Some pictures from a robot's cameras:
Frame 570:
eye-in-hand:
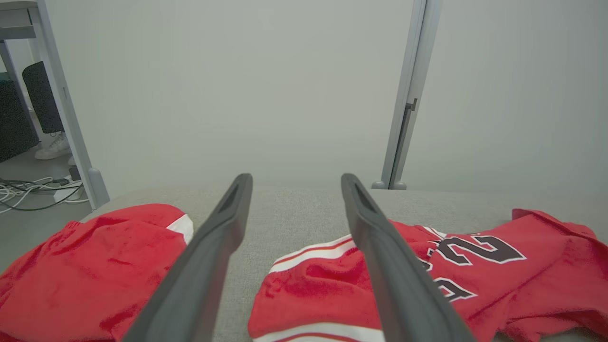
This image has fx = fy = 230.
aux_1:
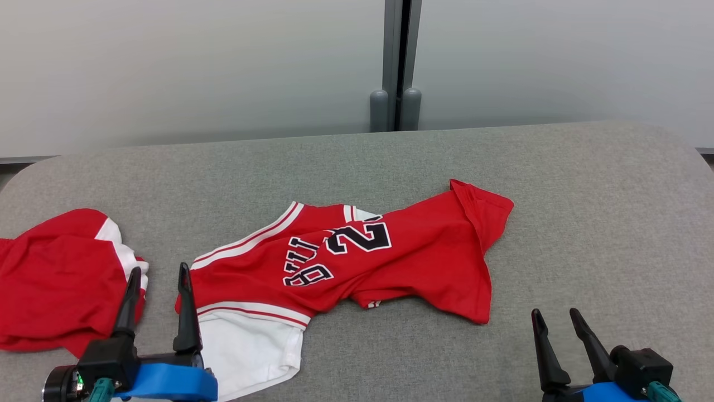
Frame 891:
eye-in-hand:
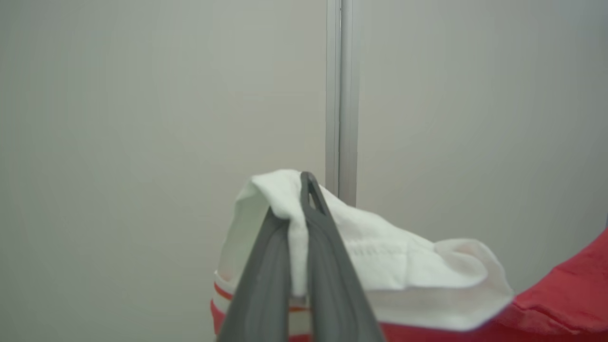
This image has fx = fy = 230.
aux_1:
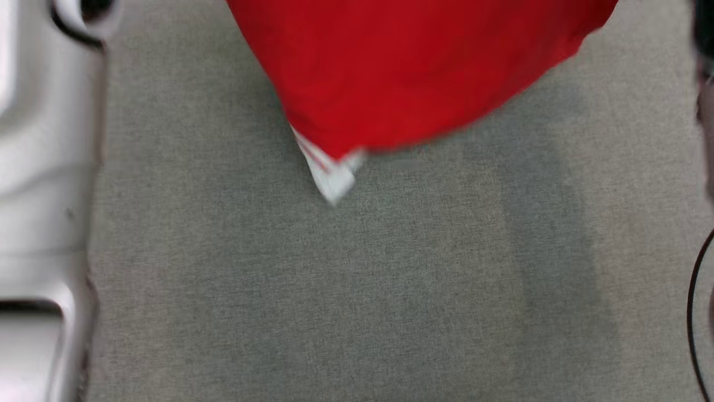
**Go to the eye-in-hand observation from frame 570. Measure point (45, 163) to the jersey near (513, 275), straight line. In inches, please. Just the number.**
83.6

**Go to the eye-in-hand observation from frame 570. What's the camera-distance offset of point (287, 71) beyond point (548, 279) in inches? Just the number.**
16.4

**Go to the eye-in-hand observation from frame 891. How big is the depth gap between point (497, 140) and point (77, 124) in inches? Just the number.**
8.6

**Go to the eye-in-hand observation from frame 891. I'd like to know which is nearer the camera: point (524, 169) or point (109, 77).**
point (109, 77)

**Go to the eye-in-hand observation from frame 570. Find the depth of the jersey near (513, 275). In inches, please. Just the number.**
8.3

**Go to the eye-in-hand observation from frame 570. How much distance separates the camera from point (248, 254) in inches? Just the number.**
11.1

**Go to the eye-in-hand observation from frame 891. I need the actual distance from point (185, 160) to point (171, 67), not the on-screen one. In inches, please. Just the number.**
6.2

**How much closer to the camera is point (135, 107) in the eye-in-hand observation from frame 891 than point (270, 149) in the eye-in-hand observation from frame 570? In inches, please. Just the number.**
14.0

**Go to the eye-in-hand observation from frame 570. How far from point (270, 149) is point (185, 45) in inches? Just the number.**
14.3

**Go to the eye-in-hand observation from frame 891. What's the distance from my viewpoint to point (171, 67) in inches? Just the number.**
15.2

